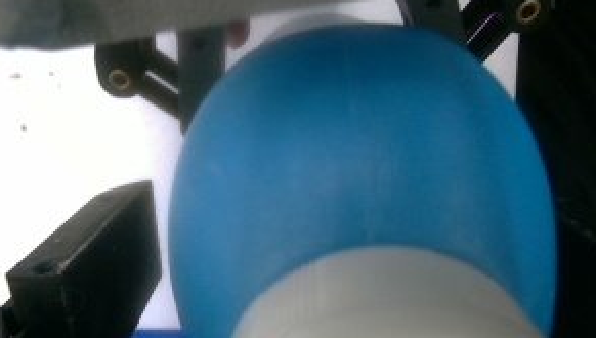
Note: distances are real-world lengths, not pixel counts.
[INFO] distance pixel (572, 189) to pixel (62, 121): 0.363 m.
[INFO] depth of pixel (68, 177): 0.283 m.
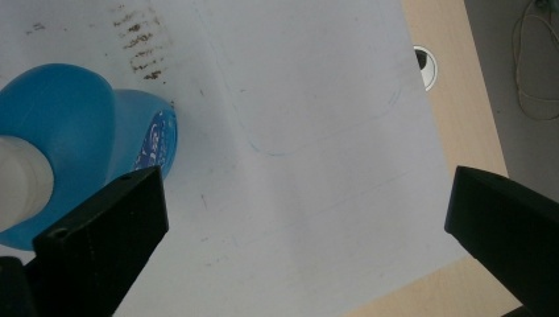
[INFO] distance pixel (334, 219) to pixel (338, 112): 0.115 m.
[INFO] depth of pixel (189, 54): 0.275 m.
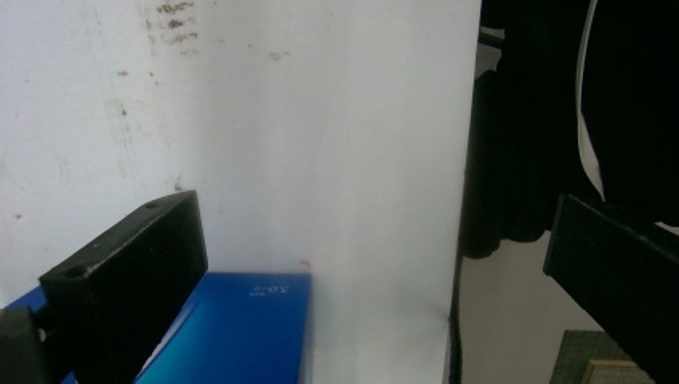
[INFO] distance pixel (564, 344) to pixel (167, 88): 1.531 m.
[INFO] depth of pixel (42, 232): 0.325 m.
